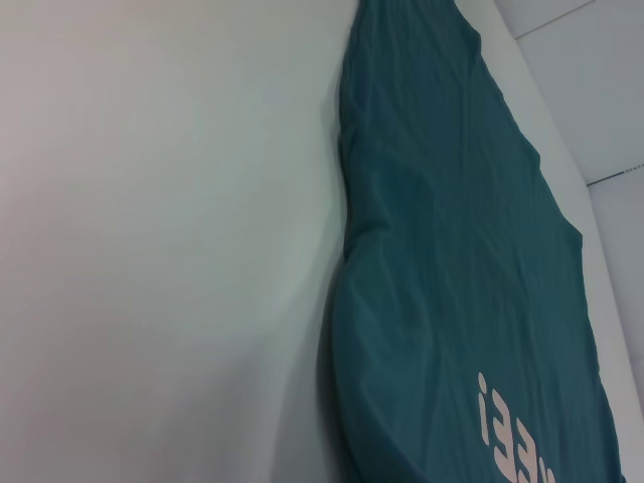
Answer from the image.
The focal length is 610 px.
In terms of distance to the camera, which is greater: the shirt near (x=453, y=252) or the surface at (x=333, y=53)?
The shirt near (x=453, y=252)
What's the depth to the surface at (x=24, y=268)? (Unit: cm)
Around 15.1 centimetres
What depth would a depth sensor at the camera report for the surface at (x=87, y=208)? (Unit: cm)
Around 17.3 centimetres
